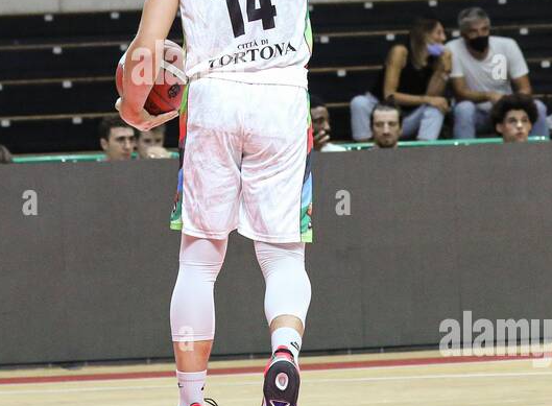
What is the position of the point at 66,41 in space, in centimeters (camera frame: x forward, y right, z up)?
(1379, -178, 137)

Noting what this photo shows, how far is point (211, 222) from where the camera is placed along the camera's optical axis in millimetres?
4619

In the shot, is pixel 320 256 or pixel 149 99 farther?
pixel 320 256

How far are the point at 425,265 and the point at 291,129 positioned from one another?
4.66 meters

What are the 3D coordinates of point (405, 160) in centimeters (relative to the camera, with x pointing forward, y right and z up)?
(918, 72, 24)

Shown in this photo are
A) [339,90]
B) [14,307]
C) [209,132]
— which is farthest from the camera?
[339,90]

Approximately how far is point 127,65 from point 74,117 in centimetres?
857

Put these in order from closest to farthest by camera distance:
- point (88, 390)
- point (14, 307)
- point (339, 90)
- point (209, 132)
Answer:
point (209, 132)
point (88, 390)
point (14, 307)
point (339, 90)

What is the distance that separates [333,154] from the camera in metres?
9.10

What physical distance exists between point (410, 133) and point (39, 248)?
3.33 meters

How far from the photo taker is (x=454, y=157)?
9222 millimetres

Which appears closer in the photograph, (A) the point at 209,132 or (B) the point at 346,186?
(A) the point at 209,132

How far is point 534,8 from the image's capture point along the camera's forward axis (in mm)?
14291

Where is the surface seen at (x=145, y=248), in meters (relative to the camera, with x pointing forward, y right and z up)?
(9.04, -0.72, -0.25)

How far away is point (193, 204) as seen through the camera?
4.63 m

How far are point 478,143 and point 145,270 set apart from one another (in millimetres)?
1997

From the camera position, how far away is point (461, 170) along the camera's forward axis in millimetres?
9213

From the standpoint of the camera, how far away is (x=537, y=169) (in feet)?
30.3

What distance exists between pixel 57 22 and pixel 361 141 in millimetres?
3669

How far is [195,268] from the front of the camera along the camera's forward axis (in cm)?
465

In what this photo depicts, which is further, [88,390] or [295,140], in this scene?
[88,390]

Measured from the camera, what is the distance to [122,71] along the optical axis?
15.2 feet

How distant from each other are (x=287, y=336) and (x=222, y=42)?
838mm
